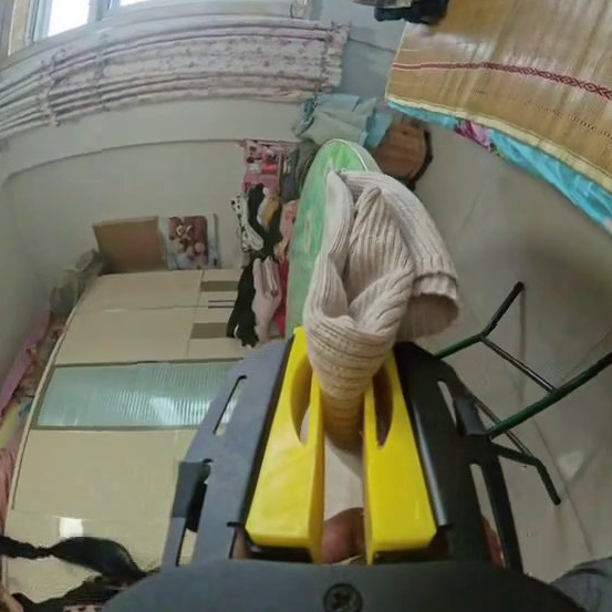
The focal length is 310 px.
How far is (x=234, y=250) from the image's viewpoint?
2.766 m

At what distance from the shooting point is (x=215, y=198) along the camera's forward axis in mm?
2456

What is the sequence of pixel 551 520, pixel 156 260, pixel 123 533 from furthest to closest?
pixel 156 260 > pixel 123 533 > pixel 551 520

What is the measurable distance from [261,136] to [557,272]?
1990mm

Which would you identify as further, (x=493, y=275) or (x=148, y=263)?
(x=148, y=263)

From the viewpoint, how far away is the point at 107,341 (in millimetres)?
1991

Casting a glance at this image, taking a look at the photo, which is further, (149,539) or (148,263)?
(148,263)

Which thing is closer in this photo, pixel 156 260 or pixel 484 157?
pixel 484 157

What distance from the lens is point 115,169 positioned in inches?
83.67

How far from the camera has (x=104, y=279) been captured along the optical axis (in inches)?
98.90

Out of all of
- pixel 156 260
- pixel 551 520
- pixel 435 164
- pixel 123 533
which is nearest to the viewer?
pixel 551 520

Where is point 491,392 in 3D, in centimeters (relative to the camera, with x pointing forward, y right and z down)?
(129.2, 90.4, 39.3)

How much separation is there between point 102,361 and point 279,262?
4.539 ft

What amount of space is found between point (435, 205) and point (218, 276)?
1744 mm

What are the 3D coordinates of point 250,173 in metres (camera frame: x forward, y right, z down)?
(2.339, -0.440, -1.029)

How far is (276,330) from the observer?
1.900 metres

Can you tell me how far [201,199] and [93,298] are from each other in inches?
46.61

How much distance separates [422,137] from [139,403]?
234.7 centimetres

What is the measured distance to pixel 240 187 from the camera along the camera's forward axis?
95.57 inches

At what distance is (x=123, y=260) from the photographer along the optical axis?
2.675 m

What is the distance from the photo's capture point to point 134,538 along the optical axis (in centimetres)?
110.1

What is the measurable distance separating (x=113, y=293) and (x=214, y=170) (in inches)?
49.19

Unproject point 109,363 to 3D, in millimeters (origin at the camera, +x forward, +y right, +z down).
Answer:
(1856, -1328, 318)
